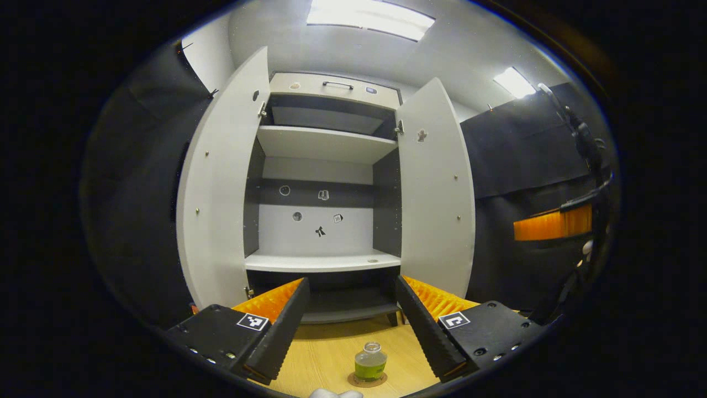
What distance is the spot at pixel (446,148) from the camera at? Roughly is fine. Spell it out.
thirty-five centimetres
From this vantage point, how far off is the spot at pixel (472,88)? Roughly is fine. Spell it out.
one hundred fifty-two centimetres
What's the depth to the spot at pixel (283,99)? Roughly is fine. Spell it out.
forty-six centimetres
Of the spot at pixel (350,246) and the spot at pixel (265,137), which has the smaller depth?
the spot at pixel (265,137)
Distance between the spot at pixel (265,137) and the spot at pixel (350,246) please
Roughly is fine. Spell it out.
fifty-six centimetres
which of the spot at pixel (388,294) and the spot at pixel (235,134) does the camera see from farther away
the spot at pixel (388,294)
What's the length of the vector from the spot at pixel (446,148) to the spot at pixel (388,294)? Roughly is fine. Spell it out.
fifty-seven centimetres
